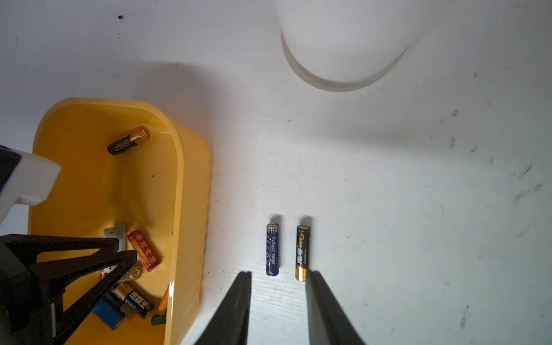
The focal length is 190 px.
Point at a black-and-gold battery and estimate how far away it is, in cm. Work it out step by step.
Position in the image: (302, 252)
Endpoints: (300, 281), (303, 225)
Size in the image = √((303 − 300)² + (281 − 225)²) = 56 px
True size ≈ 5.2 cm
Depth = focal length × true size / size in the image = 190 × 5.2 / 56 = 17.6 cm
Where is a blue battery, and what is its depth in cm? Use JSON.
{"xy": [272, 250], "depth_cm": 19.5}
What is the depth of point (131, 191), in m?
0.237
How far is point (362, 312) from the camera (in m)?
0.192
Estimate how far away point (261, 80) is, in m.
0.208
